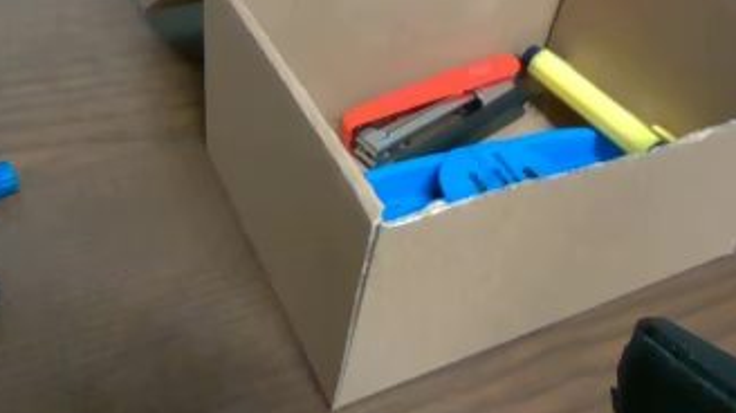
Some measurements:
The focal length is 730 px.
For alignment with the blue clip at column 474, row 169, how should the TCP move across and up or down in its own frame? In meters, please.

right: 0.080 meters and down: 0.082 meters

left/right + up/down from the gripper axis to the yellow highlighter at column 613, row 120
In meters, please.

right: 0.148 meters and down: 0.076 meters

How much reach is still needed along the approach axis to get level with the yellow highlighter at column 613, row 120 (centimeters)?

21.2 centimeters

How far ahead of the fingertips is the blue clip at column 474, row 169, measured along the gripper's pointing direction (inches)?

7.1 inches

